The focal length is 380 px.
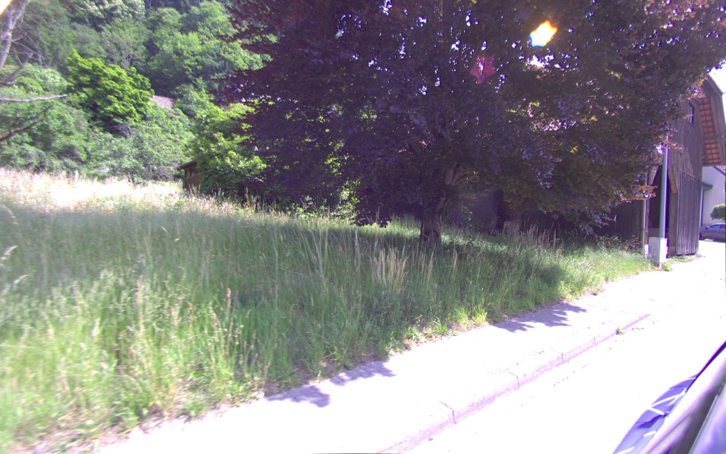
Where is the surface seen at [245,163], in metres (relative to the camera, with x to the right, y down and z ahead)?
(-4.28, -2.17, 14.28)

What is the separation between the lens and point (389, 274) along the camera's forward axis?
5.71m

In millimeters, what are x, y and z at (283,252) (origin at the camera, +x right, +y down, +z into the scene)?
(-1068, 406, 5342)

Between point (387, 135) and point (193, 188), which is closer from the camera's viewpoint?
point (387, 135)

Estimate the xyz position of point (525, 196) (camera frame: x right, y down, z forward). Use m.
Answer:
(4.09, -0.62, 9.21)

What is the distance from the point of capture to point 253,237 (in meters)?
6.59

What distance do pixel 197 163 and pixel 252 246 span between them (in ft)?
40.0

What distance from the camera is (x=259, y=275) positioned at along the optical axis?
4999 mm

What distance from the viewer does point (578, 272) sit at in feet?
27.0

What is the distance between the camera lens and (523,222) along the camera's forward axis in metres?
17.1

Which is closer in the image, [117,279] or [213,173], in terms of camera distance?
[117,279]

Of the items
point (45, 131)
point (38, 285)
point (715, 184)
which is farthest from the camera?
point (715, 184)

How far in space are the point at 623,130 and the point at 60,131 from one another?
32245 millimetres

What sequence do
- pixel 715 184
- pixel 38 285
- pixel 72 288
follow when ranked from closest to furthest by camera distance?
pixel 72 288 → pixel 38 285 → pixel 715 184

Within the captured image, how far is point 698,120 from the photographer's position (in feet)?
56.3

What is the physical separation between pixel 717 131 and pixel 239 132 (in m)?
22.5

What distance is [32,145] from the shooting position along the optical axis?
25909 millimetres

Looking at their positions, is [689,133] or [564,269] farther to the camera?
[689,133]

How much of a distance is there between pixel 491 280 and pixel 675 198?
15.0 m

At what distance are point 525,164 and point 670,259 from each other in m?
11.5

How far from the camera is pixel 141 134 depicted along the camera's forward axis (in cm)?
2522

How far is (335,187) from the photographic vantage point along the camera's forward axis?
10.3 metres

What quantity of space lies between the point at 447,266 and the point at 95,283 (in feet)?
16.3
